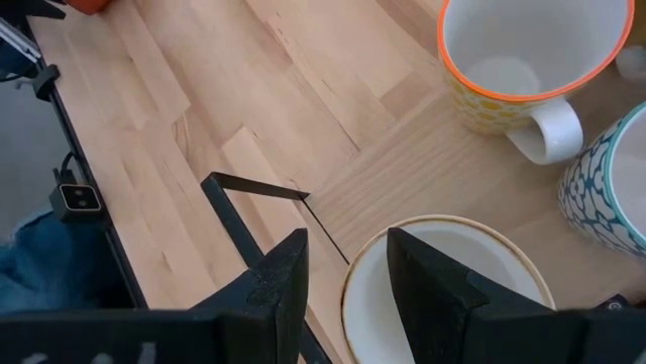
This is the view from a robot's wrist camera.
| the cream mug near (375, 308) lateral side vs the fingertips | right |
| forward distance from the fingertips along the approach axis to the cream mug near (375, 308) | 1.5 inches |
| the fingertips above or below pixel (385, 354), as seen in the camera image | above |
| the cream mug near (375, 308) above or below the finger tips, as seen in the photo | below |
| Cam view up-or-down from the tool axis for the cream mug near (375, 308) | down |
